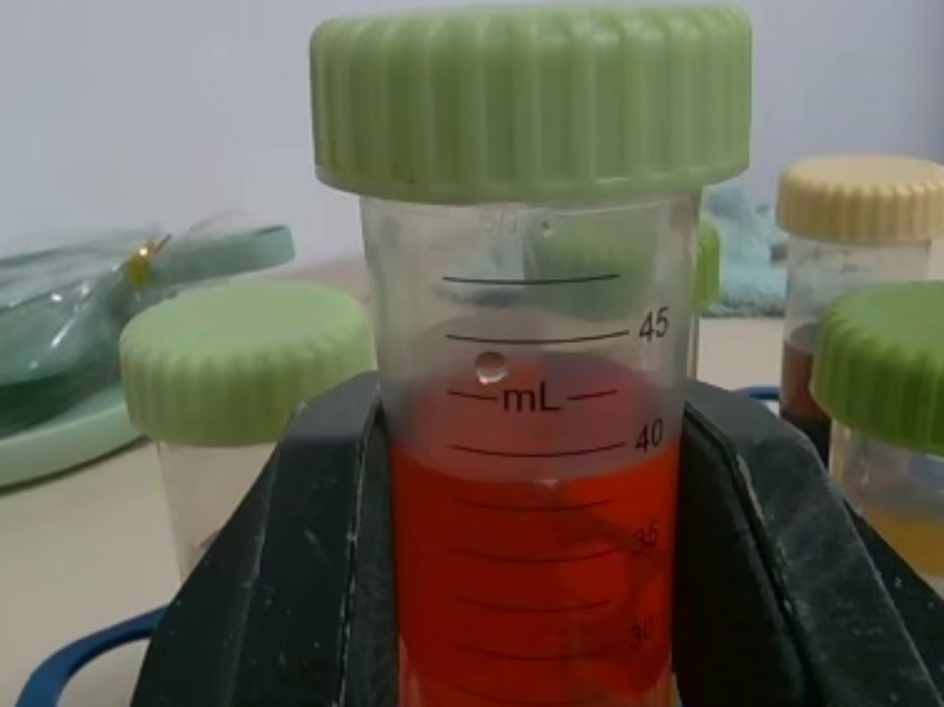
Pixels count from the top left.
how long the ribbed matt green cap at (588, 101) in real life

~1.3 inches

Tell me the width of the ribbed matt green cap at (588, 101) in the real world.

~0.5 inches

